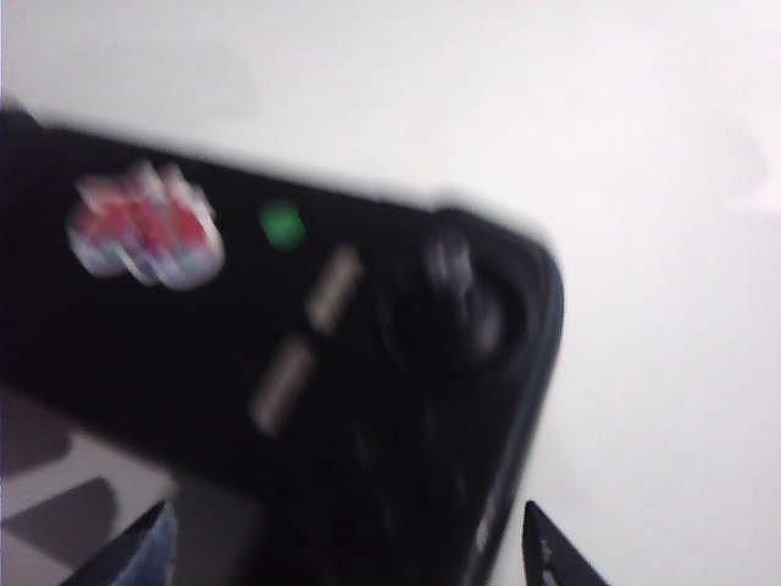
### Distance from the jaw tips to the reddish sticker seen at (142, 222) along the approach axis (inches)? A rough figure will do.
Estimated 3 in.

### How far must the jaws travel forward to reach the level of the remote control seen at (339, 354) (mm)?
Roughly 31 mm ahead of the tips.

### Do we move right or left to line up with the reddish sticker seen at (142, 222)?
Left.

